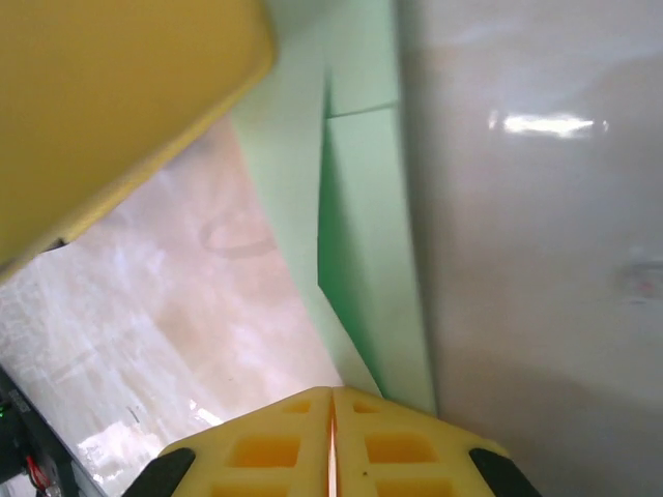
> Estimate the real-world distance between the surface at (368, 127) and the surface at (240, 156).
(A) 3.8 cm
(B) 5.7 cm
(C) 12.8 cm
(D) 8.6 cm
(A) 3.8 cm
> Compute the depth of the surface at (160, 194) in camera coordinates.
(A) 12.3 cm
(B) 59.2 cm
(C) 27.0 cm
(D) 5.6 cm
(A) 12.3 cm
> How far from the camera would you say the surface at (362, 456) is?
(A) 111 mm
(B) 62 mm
(B) 62 mm
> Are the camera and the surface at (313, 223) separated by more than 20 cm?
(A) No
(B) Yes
(A) No
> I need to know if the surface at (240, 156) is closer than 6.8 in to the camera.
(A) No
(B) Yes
(B) Yes
